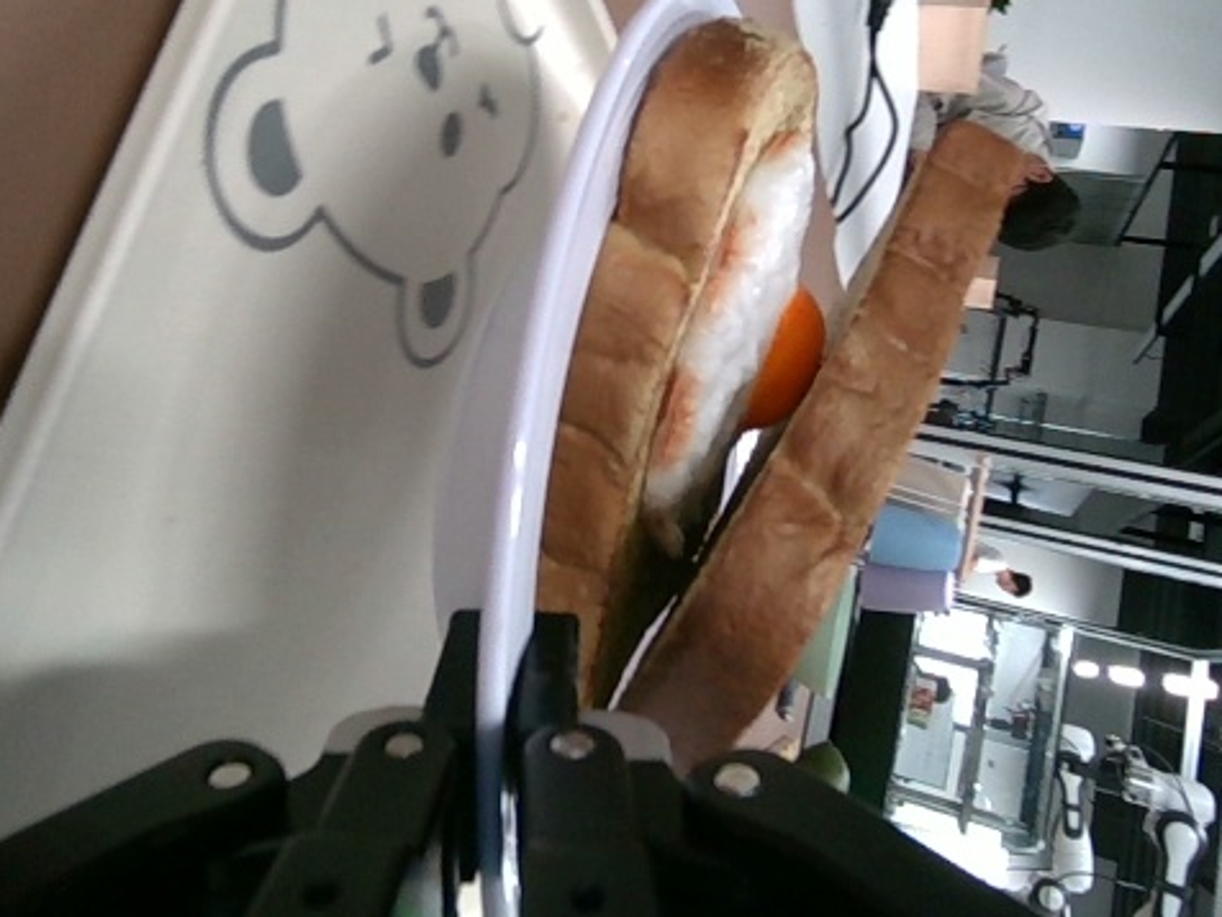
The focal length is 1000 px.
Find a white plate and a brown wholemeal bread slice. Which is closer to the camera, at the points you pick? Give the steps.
White plate: pixel (491, 576), depth ≈ 13.5 cm
Brown wholemeal bread slice: pixel (791, 535), depth ≈ 17.7 cm
Comparison: 13.5 < 17.7
Closer to the camera: white plate
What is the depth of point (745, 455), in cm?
20.5
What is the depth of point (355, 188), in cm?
20.4
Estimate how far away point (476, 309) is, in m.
0.26
